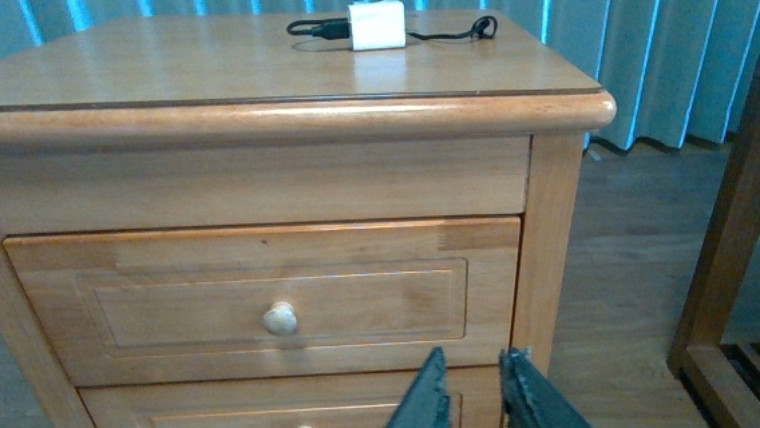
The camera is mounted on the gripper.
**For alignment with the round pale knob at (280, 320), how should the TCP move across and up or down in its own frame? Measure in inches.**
Move 4.5 inches left and 7.2 inches down.

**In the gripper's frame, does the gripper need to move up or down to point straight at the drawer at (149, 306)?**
You'd move down.

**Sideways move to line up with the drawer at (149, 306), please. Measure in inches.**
About 8.6 inches left.

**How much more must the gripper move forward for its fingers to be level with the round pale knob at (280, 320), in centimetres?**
Close to 24.0 centimetres.

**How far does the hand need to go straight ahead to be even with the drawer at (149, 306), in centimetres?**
25.2 centimetres ahead.

